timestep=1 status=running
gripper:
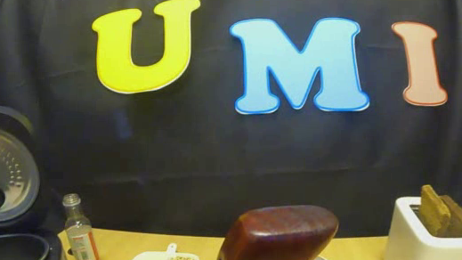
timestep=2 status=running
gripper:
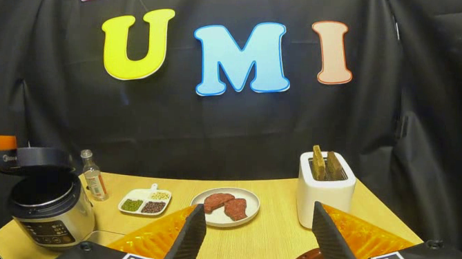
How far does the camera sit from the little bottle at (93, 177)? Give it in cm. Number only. 59
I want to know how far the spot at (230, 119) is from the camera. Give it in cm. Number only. 90
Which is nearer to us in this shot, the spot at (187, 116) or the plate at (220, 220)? plate at (220, 220)
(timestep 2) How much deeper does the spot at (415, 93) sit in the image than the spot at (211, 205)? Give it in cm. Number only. 12
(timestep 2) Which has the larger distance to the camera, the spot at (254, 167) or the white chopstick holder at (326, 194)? spot at (254, 167)
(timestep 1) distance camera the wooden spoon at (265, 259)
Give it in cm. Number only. 7
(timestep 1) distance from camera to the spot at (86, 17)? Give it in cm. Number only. 83
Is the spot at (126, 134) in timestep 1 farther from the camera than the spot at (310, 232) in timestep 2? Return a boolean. True
